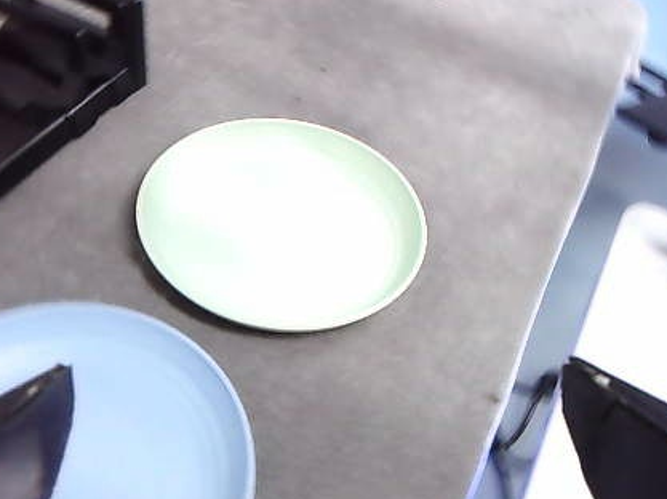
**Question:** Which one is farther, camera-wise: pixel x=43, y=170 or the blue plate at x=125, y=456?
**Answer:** Probably pixel x=43, y=170.

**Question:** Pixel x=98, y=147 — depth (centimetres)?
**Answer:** Roughly 54.8 centimetres from the viewpoint.

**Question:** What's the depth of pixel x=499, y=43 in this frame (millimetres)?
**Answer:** It's about 739 millimetres away.

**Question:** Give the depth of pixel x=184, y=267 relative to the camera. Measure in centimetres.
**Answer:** Approximately 48.4 centimetres.

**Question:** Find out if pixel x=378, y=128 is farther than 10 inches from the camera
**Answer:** Yes.

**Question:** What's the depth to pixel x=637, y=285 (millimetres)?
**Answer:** I'd estimate 548 millimetres.

